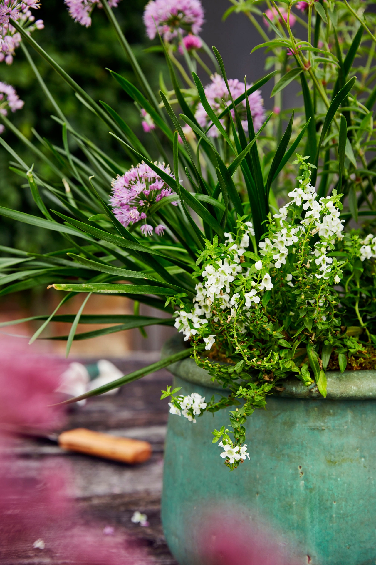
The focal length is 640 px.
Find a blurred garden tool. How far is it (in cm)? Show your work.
Position in the image: (93, 443)
Endpoints: (6, 427), (151, 453)
Size in the image = sqrt((151 - 6)**2 + (453 - 427)**2) = 147 px
Physical size ~ 16.5 cm
Distance from the camera = focal length * physical size / size in the image = 640 * 16.5 / 147 = 71.8 cm
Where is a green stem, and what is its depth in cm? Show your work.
Position in the image: (67, 78)
Endpoints: (9, 20), (123, 137)
Size in the image = sqrt((123 - 9)**2 + (137 - 20)**2) = 163 px
Physical size ~ 12.3 cm
Distance from the camera = focal length * physical size / size in the image = 640 * 12.3 / 163 = 48.3 cm
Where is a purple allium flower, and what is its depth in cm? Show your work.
Position in the image: (224, 100)
Endpoints: (200, 102), (264, 109)
Size in the image = sqrt((264 - 200)**2 + (109 - 102)**2) = 64 px
Physical size ~ 5.7 cm
Distance from the camera = focal length * physical size / size in the image = 640 * 5.7 / 64 = 57.0 cm
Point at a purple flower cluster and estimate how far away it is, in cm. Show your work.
Position in the image: (139, 195)
Endpoints: (125, 227), (155, 161)
Size in the image = sqrt((155 - 125)**2 + (227 - 161)**2) = 72 px
Physical size ~ 5.2 cm
Distance from the camera = focal length * physical size / size in the image = 640 * 5.2 / 72 = 46.2 cm
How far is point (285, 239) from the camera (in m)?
0.43
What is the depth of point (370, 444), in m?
0.46
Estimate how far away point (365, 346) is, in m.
0.50
